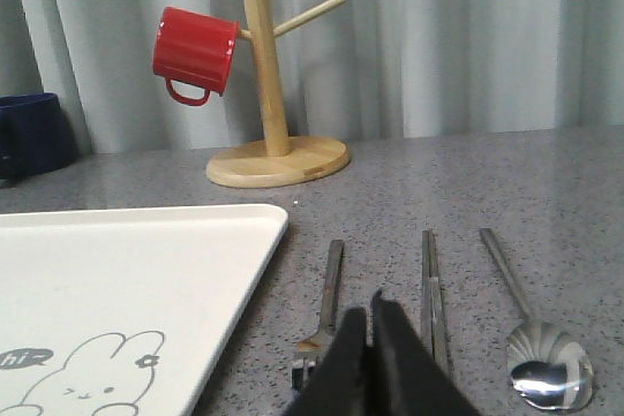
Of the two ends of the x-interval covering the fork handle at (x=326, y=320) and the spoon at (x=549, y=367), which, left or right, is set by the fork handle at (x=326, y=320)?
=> left
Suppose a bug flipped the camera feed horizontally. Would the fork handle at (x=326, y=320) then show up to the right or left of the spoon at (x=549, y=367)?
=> right
